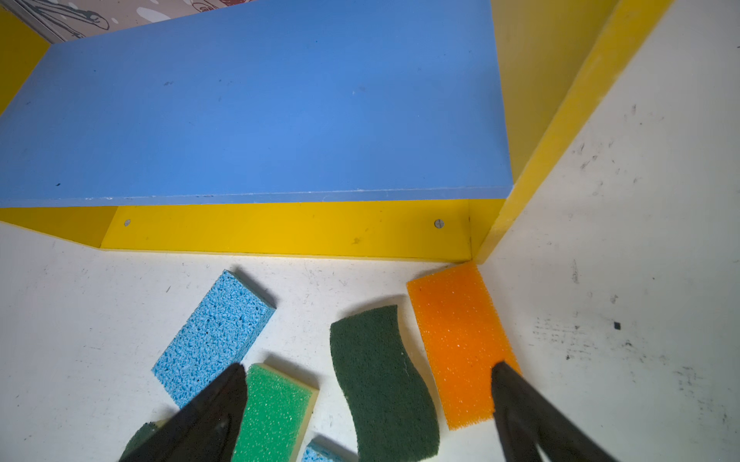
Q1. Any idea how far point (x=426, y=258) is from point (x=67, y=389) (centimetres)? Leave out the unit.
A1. 44.2

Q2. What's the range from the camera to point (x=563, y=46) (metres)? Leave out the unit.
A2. 0.084

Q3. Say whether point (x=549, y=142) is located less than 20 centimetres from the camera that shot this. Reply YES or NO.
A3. YES

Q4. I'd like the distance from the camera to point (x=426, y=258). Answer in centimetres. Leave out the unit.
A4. 26.4

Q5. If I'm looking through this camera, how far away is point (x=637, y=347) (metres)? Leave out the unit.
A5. 0.212

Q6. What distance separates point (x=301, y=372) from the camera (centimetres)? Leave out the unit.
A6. 25.9

